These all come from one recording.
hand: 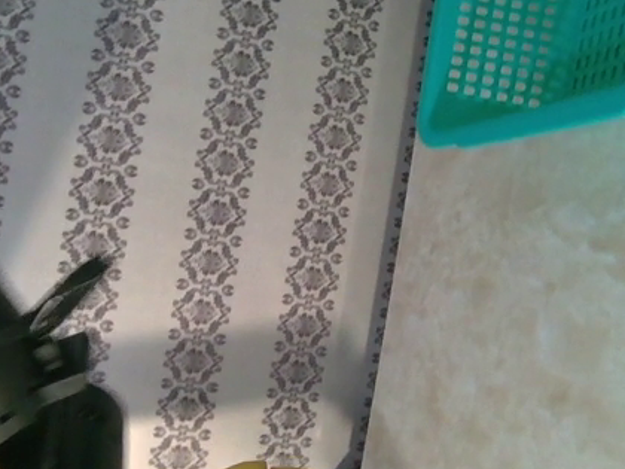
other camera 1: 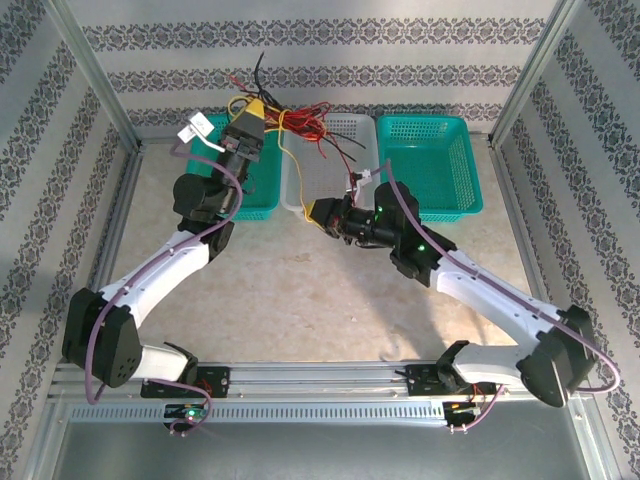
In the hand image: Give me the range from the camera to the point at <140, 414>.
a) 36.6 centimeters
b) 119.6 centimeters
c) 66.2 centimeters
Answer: c)
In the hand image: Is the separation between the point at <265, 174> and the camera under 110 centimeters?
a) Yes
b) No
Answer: a)
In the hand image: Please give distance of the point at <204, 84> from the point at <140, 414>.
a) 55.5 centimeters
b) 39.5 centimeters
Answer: b)
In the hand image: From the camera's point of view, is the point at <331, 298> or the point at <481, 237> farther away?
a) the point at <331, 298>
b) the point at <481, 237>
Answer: a)
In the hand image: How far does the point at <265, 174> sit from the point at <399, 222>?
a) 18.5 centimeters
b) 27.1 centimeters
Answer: a)
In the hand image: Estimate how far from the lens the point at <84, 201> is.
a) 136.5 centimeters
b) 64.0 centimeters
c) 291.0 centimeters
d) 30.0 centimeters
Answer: b)
